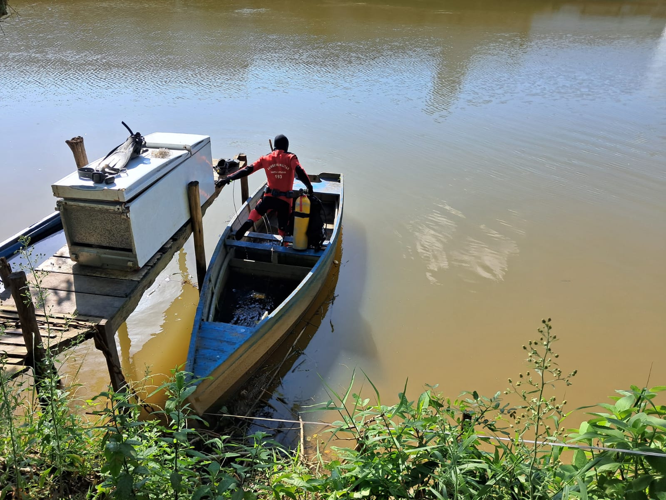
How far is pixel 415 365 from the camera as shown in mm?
5906

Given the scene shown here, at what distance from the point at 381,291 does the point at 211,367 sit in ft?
10.7

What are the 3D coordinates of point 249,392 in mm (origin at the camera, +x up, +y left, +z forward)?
(-1599, 941, 5277)

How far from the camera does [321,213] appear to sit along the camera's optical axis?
7.00 meters

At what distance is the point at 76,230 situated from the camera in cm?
474

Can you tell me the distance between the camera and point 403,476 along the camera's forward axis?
7.70 ft

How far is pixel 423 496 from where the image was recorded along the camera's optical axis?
2.39m

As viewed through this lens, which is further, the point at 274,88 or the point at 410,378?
the point at 274,88

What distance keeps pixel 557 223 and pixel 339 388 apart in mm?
5603

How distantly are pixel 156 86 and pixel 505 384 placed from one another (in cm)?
1330

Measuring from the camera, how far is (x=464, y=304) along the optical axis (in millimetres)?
6941

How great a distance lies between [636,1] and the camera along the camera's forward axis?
28578 millimetres

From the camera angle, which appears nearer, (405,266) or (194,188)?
(194,188)

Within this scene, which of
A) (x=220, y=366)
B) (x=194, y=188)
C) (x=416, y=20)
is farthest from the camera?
(x=416, y=20)

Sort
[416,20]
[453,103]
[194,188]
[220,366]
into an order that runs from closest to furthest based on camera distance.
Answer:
[220,366], [194,188], [453,103], [416,20]

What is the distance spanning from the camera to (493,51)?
18438 mm

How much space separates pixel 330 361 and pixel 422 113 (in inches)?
363

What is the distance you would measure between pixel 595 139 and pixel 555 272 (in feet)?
19.3

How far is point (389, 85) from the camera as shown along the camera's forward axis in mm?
15000

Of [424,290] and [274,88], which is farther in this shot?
[274,88]

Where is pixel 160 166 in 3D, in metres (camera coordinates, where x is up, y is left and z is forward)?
(0.88, 1.82, 4.99)

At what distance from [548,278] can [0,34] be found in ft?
71.5

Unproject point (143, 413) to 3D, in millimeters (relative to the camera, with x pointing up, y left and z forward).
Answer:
(-1728, 2006, 4988)
